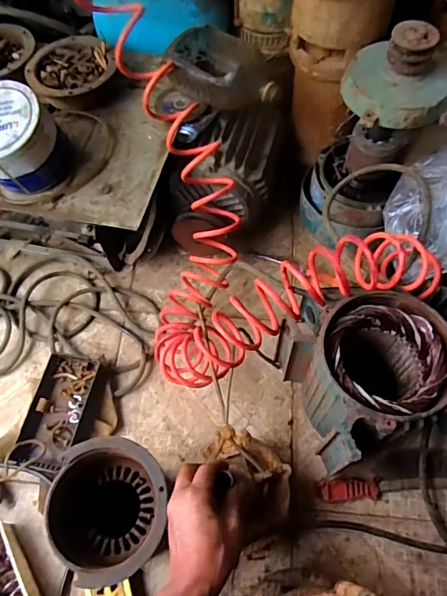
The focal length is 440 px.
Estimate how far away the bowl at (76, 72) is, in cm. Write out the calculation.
Edge pixels: (24, 72), (116, 72)
Physical size ≈ 15.5 cm
Apparent size = 116 - 24 = 92 px
Depth = focal length * physical size / apparent size = 440 * 15.5 / 92 = 74.1 cm
